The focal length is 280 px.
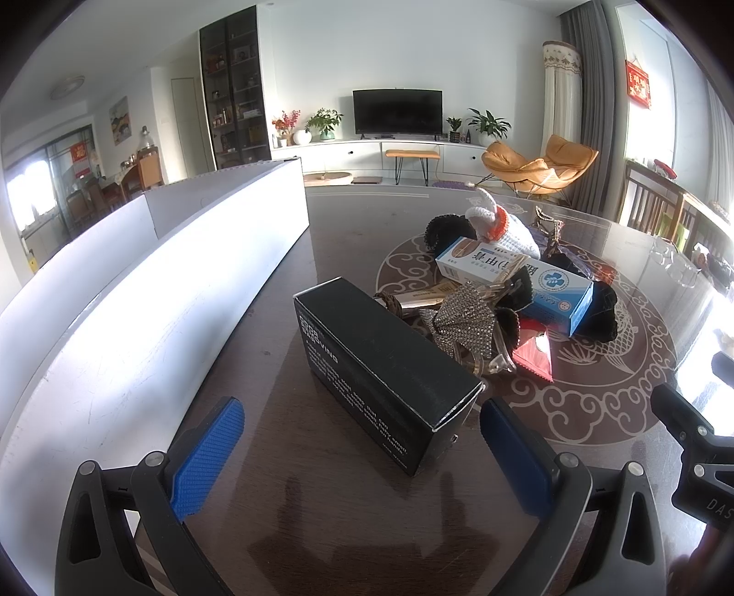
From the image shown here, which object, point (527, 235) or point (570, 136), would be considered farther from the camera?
point (570, 136)

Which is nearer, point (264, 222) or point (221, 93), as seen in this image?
point (264, 222)

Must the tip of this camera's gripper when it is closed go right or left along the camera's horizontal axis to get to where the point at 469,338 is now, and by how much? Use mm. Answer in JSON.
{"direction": "right", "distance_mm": 60}

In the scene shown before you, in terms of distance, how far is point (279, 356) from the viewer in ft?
0.657

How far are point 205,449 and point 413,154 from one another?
2.620m

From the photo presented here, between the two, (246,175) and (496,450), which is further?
(246,175)

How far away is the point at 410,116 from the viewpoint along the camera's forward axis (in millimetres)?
2206

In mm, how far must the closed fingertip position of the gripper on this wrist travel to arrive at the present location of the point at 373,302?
46

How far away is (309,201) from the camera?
482 millimetres

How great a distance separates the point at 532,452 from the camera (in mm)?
67

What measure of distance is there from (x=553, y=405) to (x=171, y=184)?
55.1 cm

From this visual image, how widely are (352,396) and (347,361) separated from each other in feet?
0.087

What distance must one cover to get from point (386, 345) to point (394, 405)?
0.027 meters

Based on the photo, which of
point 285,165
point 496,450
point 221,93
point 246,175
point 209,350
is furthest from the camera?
point 221,93

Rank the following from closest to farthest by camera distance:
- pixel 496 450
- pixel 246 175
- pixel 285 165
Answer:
pixel 496 450 < pixel 285 165 < pixel 246 175

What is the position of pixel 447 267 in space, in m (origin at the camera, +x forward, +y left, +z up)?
(0.245, -0.080, 0.047)

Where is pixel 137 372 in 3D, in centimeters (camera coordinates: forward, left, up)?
(11.9, 12.2, -2.9)

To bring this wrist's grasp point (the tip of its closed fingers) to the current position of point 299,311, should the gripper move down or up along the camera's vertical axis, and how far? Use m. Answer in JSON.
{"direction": "up", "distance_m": 0.039}

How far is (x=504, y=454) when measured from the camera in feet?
0.269

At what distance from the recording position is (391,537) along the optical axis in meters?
0.106

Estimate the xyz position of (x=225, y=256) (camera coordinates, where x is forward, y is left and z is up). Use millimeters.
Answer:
(201, 105, 49)

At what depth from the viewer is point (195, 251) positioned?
0.535 ft

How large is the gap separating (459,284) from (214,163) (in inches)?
141.16

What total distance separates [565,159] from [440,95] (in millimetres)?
1326

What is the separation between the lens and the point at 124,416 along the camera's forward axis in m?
0.106

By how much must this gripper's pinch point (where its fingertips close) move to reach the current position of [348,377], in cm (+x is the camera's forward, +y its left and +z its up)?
(0.2, 0.5, 0.7)

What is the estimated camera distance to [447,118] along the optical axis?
2.169 m
